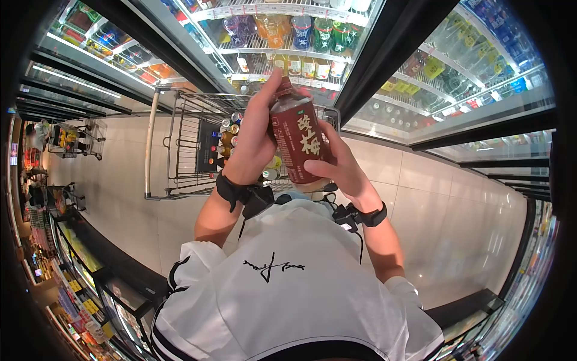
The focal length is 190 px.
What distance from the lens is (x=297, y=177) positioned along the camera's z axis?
27.1cm

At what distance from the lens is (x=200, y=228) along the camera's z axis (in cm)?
32.0

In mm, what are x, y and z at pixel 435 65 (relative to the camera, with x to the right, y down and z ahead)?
(678, -484, 496)

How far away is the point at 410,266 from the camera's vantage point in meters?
1.420

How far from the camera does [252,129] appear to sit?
0.759 ft

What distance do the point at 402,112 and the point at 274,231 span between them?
1.242 meters

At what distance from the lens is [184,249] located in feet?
0.979

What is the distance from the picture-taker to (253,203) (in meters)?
0.278

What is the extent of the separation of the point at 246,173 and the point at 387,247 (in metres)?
0.315

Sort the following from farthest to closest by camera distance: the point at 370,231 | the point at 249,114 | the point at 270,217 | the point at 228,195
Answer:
the point at 270,217 > the point at 370,231 > the point at 228,195 > the point at 249,114

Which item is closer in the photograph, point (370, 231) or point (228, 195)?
point (228, 195)

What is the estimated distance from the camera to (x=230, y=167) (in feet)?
0.871

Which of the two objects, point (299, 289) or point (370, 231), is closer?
point (299, 289)

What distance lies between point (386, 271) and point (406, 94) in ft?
3.206

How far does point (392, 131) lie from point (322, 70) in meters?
0.644

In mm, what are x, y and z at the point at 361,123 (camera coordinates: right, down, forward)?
(498, -324, 1069)

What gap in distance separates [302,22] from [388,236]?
700 mm

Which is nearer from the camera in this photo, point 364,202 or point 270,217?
point 364,202

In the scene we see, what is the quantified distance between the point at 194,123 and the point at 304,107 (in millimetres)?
741

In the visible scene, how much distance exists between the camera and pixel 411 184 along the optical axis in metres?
1.365

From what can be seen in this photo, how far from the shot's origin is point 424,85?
1.970ft

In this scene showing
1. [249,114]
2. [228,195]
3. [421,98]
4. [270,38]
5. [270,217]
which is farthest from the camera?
[421,98]

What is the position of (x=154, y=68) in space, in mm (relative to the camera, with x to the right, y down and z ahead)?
(-859, -709, 857)
